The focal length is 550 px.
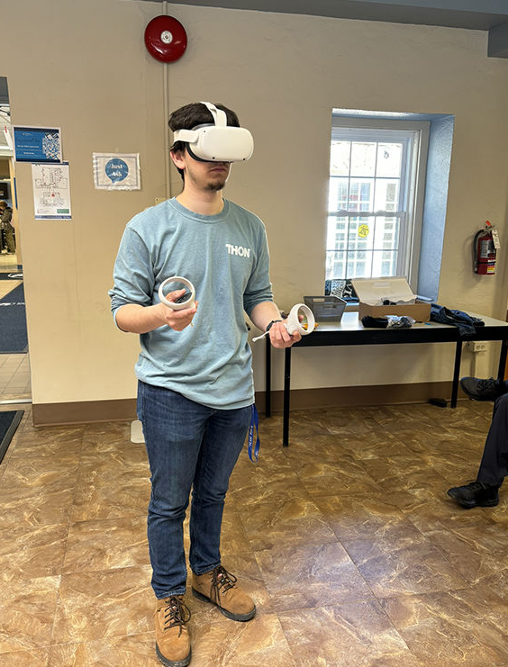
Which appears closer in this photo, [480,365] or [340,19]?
[340,19]

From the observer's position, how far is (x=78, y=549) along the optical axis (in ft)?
7.68

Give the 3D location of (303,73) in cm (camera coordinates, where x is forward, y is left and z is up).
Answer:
(358, -32, 169)

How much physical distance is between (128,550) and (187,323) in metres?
1.40

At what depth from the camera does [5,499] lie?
2.75 metres

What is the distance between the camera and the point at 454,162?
3937 millimetres

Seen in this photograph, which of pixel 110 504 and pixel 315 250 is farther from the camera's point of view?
pixel 315 250

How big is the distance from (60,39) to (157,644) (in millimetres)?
3229

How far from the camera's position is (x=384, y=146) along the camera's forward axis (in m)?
4.15

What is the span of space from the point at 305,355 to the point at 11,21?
2.77 m

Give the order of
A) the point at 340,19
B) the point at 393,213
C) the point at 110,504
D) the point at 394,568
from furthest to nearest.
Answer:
the point at 393,213, the point at 340,19, the point at 110,504, the point at 394,568

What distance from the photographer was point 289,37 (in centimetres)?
352

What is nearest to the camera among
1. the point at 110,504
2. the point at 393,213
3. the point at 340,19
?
the point at 110,504

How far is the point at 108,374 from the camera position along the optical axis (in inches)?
147

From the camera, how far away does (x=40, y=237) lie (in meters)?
3.46

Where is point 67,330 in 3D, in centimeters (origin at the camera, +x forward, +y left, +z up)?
(361, 123, 2)

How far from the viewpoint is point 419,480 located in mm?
3003

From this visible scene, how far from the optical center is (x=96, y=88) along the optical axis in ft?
11.0

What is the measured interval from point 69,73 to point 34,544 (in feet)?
8.67

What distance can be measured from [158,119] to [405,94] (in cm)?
169

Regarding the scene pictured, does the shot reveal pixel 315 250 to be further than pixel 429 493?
Yes

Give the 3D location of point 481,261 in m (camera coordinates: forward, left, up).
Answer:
(4.05, -1.67, 0.53)

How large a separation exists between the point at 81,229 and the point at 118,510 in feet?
5.87
